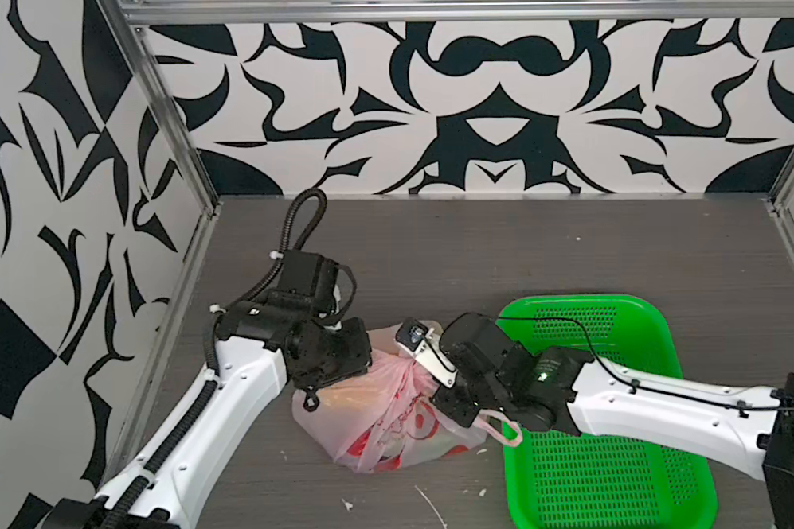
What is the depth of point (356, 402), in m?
0.798
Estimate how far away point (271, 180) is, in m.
1.264
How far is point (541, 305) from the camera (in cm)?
96.6
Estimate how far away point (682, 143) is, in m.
1.205
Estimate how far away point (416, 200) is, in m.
1.281
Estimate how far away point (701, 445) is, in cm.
51.3
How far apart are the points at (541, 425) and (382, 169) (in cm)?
78.1
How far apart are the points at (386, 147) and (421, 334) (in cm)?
58.7
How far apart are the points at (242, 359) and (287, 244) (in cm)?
17.0
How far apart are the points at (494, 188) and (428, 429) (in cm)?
58.7
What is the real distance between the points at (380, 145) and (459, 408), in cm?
63.1
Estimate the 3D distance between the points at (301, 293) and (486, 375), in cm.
21.7
